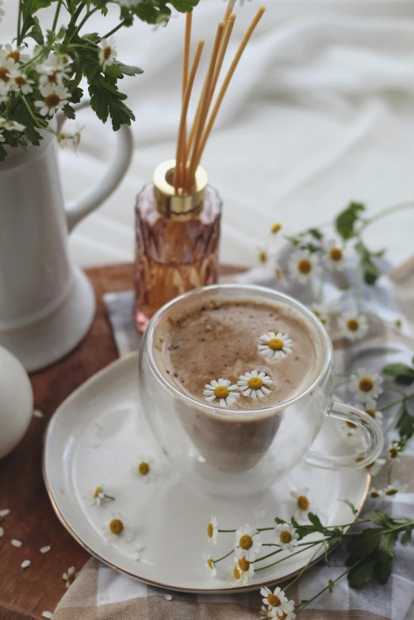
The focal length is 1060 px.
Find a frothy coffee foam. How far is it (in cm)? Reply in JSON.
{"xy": [235, 349], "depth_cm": 59.0}
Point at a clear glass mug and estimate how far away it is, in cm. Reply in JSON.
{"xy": [246, 431], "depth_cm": 56.8}
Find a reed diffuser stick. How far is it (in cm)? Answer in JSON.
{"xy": [205, 104], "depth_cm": 60.8}
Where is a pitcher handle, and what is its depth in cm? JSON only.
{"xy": [107, 178], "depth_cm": 69.7}
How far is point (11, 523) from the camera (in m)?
0.61
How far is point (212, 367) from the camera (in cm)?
58.3
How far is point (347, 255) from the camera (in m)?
0.78
